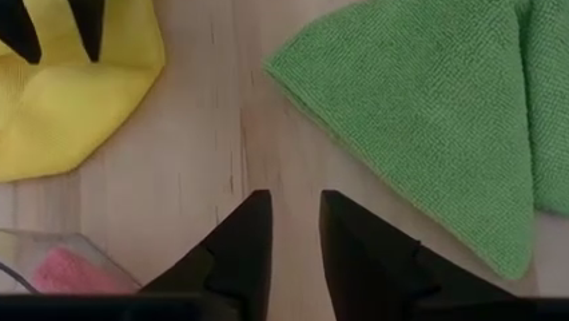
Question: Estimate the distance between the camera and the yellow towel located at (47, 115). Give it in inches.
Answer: 10 inches

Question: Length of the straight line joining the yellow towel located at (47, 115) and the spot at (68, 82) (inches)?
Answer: 1 inch

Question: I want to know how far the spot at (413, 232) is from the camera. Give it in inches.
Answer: 9 inches

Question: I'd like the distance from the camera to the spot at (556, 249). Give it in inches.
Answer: 9 inches

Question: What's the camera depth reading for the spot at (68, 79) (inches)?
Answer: 10 inches

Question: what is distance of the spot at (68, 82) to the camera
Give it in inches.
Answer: 10 inches

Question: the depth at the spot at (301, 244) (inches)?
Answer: 9 inches

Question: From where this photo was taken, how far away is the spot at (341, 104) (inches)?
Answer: 9 inches

